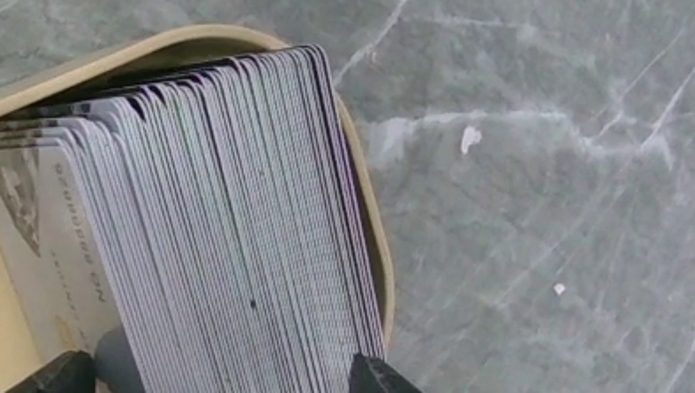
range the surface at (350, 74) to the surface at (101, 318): 0.119 metres
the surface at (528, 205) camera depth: 0.284 metres
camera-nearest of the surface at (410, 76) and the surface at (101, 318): the surface at (101, 318)
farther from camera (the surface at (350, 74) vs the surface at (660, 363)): the surface at (660, 363)
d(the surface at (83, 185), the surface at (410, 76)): 0.141 metres
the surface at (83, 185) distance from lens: 0.122 metres
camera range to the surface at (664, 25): 0.320 metres
